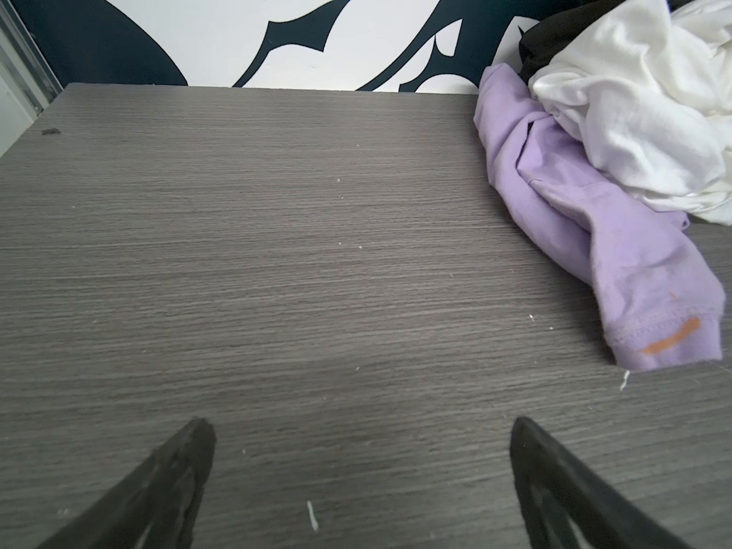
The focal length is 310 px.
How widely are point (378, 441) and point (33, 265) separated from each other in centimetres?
23.4

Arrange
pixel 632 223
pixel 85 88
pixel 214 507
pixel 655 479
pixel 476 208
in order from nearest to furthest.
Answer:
pixel 214 507, pixel 655 479, pixel 632 223, pixel 476 208, pixel 85 88

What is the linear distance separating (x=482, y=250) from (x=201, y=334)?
0.641 feet

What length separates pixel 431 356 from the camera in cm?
17.9

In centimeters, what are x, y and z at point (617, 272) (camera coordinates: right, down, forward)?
(14.8, -0.1, 18.8)

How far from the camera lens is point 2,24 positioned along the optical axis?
0.282m

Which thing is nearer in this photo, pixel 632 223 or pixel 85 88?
pixel 632 223

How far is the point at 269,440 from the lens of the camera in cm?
14.6

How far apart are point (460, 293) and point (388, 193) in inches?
4.08

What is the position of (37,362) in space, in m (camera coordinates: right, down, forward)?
(-0.171, 0.043, 0.154)

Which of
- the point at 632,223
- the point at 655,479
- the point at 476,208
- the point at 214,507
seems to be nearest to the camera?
the point at 214,507

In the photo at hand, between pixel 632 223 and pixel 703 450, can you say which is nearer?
pixel 703 450

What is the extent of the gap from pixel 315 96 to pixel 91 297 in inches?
11.98

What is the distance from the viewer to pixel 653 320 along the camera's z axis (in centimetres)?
17.1

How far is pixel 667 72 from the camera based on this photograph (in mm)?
218

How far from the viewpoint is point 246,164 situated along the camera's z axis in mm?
271

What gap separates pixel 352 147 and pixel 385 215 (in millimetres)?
99

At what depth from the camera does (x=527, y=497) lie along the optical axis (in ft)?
0.292

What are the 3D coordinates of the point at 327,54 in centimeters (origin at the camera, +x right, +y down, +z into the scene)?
(-4.6, -24.4, 35.6)

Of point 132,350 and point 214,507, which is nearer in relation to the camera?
point 214,507

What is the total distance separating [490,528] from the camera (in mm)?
136

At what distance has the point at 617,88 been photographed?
0.747ft

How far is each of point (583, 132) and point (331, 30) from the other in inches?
10.90
